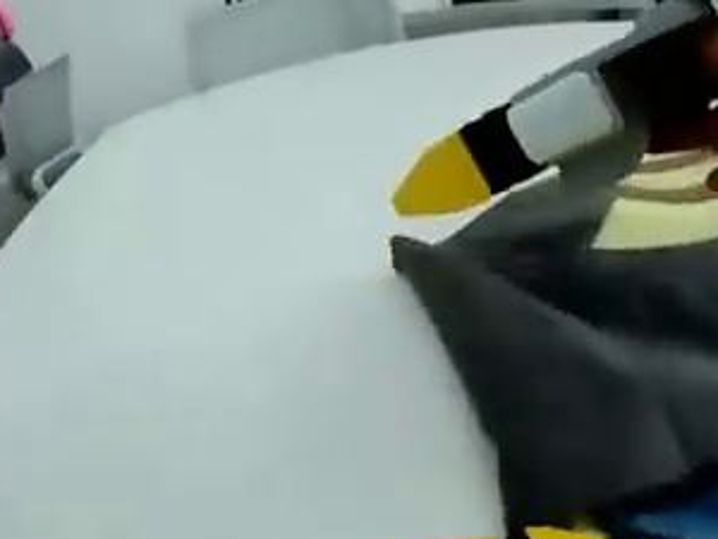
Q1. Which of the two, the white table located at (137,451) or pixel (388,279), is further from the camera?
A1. Pixel (388,279)

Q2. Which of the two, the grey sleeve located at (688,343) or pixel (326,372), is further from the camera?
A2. Pixel (326,372)

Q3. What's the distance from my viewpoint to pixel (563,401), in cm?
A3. Approximately 14.2cm

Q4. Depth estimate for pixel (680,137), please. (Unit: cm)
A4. Approximately 15.9cm

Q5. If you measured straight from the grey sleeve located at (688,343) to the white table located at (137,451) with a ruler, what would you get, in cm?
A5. Approximately 21.3cm

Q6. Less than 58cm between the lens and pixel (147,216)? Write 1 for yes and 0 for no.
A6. 1

